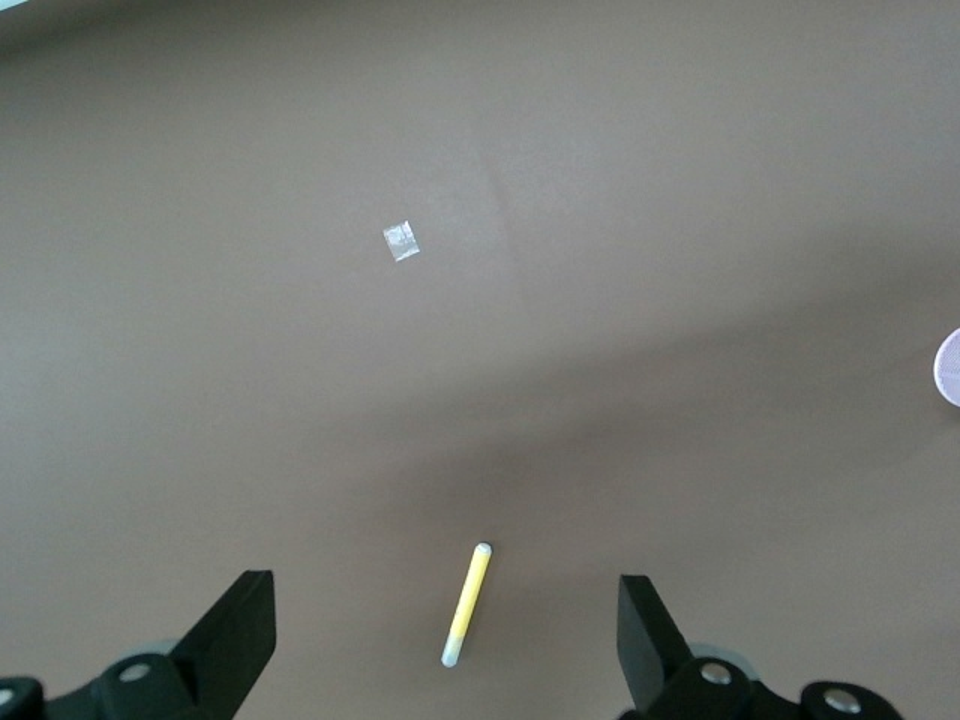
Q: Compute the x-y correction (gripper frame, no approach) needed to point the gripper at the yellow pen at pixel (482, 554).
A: right: 0.007 metres / down: 0.153 metres
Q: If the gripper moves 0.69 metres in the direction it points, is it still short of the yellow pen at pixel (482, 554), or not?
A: no
